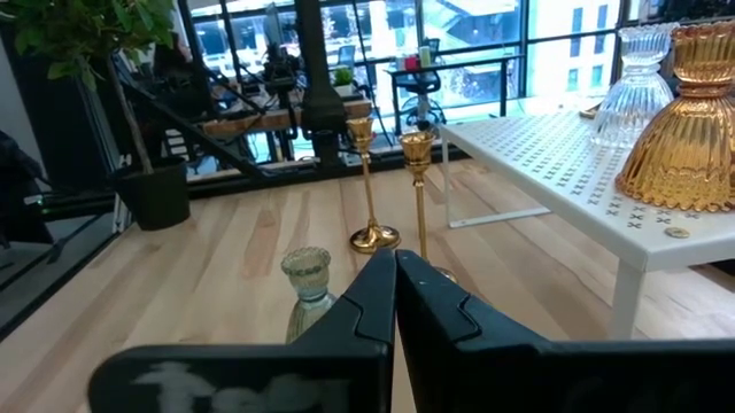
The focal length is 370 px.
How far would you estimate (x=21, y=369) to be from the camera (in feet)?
1.108

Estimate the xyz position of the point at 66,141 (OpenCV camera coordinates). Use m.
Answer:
(-1.857, -0.395, 2.280)

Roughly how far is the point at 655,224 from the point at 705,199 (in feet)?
0.110

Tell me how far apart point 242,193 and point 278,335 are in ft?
1.503

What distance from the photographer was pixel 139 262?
0.514m

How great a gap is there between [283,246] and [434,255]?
205mm

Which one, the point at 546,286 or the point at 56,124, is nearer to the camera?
the point at 546,286

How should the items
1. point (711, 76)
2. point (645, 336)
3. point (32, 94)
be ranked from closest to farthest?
point (711, 76) < point (645, 336) < point (32, 94)

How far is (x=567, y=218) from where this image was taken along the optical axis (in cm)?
22.3

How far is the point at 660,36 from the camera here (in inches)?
11.32

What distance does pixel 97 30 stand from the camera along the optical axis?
1.562 feet

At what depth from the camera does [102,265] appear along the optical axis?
517 mm

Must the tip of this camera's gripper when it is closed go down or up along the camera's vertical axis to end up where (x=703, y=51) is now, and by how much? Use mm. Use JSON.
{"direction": "up", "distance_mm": 100}

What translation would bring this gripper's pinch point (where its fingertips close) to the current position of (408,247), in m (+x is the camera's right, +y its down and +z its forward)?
(0.041, 0.033, 0.358)

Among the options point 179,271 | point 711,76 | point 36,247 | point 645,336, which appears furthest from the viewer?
point 36,247

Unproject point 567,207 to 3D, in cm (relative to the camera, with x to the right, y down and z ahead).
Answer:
(12.1, 0.1, 22.2)

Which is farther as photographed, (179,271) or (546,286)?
(179,271)

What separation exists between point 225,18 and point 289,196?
10.294 ft

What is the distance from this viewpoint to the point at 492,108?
12.124ft

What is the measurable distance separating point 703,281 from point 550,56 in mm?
3983

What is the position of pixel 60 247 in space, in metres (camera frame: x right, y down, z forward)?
(-0.488, 0.066, 0.588)

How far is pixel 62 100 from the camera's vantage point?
220.6 centimetres

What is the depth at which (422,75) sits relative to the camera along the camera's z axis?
350.7cm

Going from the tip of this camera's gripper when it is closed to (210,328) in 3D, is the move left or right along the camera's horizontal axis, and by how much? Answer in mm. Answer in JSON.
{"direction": "left", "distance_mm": 163}

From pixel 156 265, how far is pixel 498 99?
12.223ft

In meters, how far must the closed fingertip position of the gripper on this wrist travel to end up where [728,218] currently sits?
0.186

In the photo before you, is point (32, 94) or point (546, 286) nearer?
point (546, 286)
